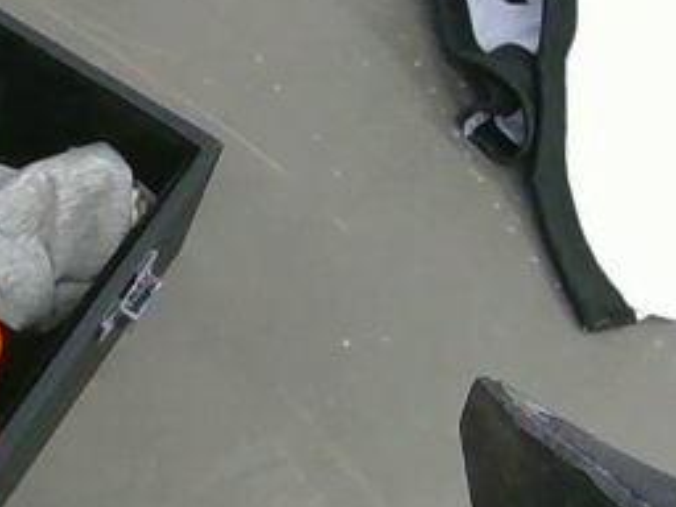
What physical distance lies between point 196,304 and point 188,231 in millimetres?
32

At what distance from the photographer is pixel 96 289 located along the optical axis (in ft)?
1.019

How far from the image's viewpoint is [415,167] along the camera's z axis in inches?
18.06

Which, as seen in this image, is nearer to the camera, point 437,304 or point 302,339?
point 302,339

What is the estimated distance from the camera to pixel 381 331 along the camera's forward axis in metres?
0.417

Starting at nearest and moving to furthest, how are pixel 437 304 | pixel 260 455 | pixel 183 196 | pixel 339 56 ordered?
pixel 183 196
pixel 260 455
pixel 437 304
pixel 339 56

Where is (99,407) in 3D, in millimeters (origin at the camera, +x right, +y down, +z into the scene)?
(-86, 56, 365)

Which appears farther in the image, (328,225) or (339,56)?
(339,56)

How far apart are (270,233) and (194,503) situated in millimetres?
116

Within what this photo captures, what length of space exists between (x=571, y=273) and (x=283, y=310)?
4.87 inches

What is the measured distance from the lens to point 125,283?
11.91 inches

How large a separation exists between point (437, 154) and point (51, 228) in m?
0.190

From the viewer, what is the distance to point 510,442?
13.3 centimetres

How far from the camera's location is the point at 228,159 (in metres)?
0.431

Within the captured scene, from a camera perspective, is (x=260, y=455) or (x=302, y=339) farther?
(x=302, y=339)

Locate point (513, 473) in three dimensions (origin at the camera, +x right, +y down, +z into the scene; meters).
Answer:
(0.021, 0.027, 0.131)

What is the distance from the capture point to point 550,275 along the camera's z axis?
454 mm

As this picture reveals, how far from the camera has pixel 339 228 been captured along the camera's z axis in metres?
0.433

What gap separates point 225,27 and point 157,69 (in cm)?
4.1

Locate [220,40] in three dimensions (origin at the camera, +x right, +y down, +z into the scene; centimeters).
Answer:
(-5.3, -9.4, 45.8)

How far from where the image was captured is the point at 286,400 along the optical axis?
390 mm

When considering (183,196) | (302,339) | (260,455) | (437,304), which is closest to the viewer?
(183,196)

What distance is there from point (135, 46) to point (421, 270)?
155 mm
